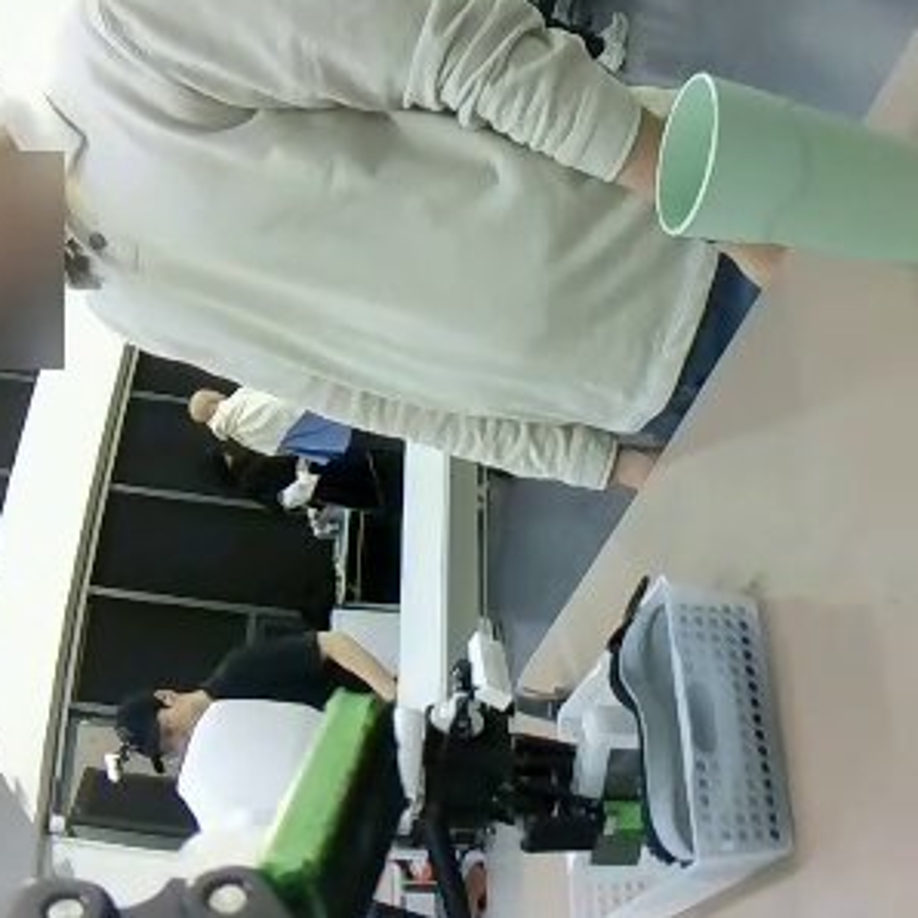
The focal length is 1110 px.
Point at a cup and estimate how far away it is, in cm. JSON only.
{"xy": [808, 174], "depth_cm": 55.8}
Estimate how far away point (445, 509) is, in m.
2.467
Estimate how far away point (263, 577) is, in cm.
640.6
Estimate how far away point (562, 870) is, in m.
1.137
